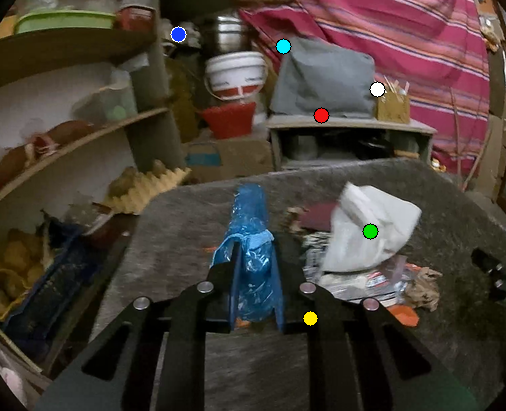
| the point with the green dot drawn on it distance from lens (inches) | 6.5 |
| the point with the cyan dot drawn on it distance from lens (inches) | 35.8 |
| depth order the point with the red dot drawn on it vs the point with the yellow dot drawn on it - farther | point with the red dot drawn on it |
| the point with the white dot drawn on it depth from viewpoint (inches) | 26.5 |
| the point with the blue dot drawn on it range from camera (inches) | 31.2 |
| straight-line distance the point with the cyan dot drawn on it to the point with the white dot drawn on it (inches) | 23.0 |
